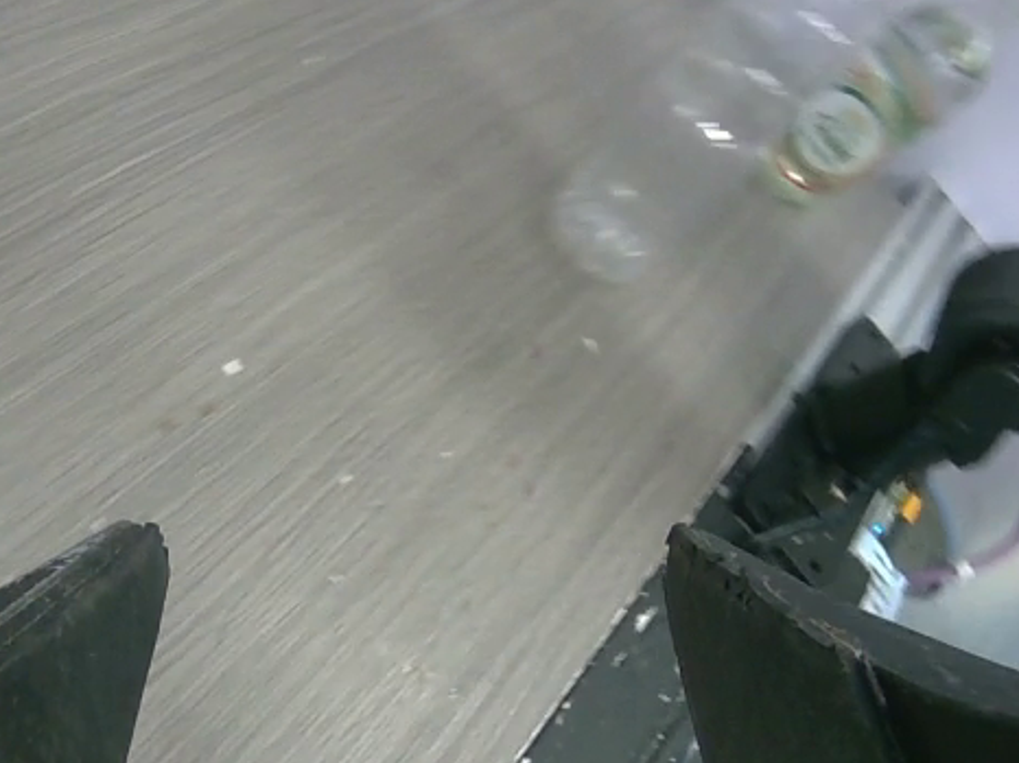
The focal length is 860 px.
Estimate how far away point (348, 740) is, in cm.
30.7
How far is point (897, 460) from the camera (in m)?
0.444
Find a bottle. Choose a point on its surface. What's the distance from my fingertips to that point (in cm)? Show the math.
Where the fingertips would meet: pixel (413, 545), depth ≈ 14.9 cm
Bottle: pixel (923, 68), depth ≈ 47.1 cm
Forward = object depth - fingertip depth = 47.1 - 14.9 = 32.2 cm
Right of the fingertips ≈ 27.6 cm
Down from the fingertips ≈ -22.4 cm
Straight-line distance = sqrt(forward^2 + right^2 + down^2) = sqrt(32.2^2 + 27.6^2 + (-22.4)^2) = 48.0 cm
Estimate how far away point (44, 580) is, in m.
0.112
